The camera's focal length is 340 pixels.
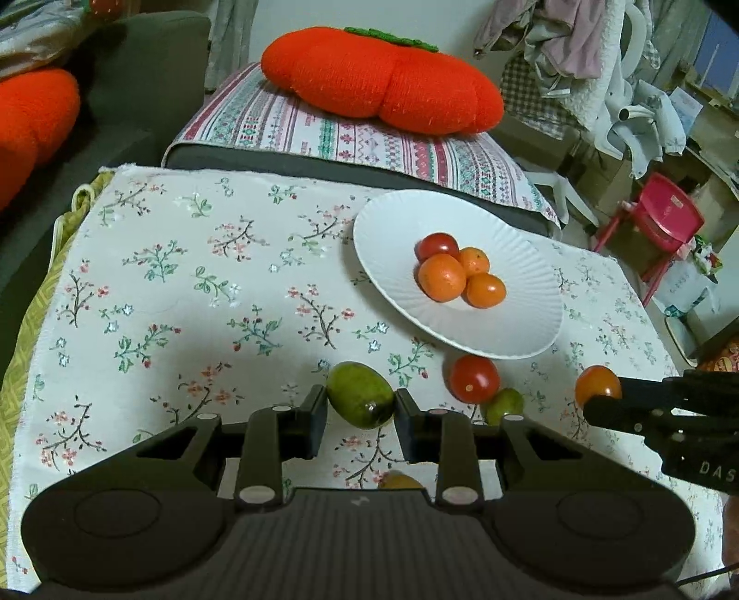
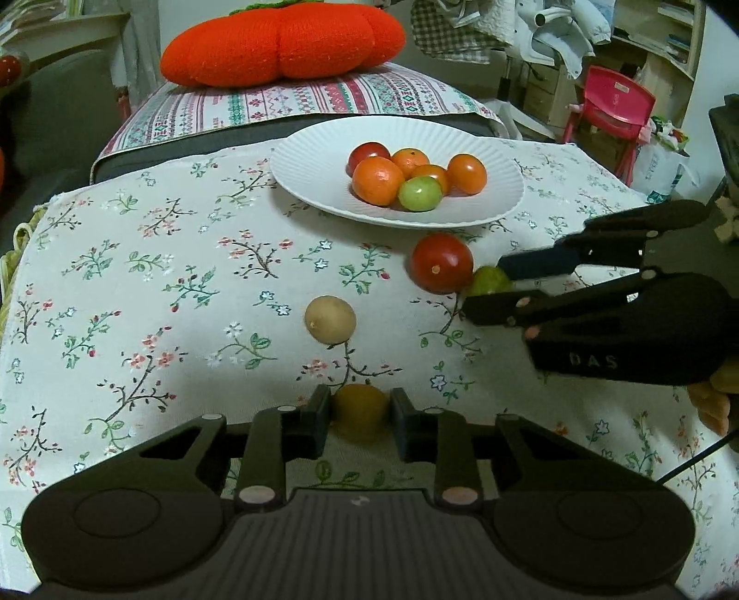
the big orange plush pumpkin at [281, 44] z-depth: 30 centimeters
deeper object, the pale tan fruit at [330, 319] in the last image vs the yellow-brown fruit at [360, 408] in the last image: The pale tan fruit
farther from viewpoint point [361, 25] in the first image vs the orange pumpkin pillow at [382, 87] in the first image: Point [361, 25] in the first image
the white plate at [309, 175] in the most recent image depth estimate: 26 centimeters
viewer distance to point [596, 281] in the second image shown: 24 centimeters
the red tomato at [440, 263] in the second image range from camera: 20 centimeters
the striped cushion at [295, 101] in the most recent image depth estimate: 35 centimeters
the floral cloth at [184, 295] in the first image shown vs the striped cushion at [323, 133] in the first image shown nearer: The floral cloth
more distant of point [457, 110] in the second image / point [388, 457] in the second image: Point [457, 110] in the second image
